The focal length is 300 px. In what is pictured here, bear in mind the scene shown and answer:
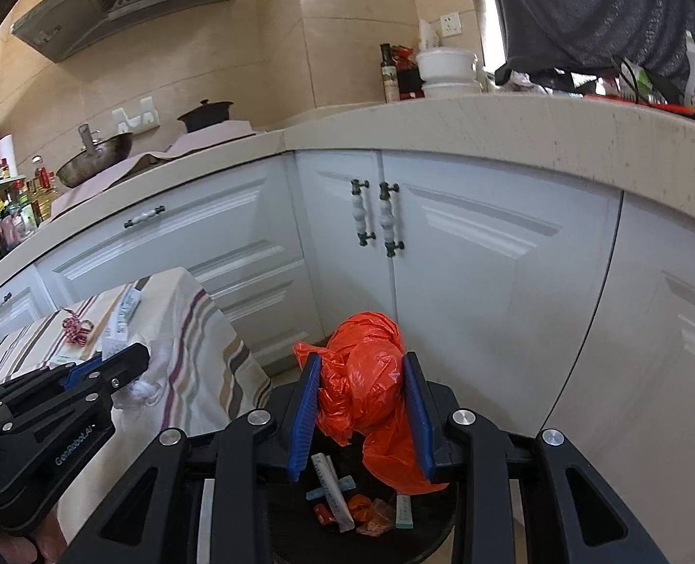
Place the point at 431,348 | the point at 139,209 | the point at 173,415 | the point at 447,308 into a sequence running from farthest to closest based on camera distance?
the point at 139,209, the point at 431,348, the point at 447,308, the point at 173,415

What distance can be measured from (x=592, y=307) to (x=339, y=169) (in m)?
0.48

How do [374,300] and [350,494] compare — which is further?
[374,300]

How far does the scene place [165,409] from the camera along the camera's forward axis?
261 millimetres

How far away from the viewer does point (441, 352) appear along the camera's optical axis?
472mm

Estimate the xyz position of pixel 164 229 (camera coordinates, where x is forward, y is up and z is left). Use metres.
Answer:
(0.651, 0.134, 0.466)

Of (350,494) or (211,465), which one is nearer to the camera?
(211,465)

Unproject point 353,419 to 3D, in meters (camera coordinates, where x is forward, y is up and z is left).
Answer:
(0.103, -0.051, -0.002)

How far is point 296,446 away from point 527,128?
248 millimetres

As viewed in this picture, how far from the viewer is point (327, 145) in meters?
0.52

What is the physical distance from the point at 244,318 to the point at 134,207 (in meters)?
0.46

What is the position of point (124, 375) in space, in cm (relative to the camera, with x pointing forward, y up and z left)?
(12.5, -5.0, 12.3)

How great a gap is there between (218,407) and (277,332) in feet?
1.85

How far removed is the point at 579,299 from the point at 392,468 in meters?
0.24

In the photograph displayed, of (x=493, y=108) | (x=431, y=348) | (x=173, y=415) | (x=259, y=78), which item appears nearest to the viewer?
(x=493, y=108)

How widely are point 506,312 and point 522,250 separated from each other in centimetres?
8.5

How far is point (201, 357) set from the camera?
406 millimetres

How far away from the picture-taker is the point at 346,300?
2.608ft

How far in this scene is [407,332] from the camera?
558 mm

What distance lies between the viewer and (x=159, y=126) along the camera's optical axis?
92.8 centimetres

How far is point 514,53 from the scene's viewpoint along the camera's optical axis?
60.3cm

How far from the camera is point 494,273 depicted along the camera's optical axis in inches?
12.30

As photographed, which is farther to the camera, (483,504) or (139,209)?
(139,209)
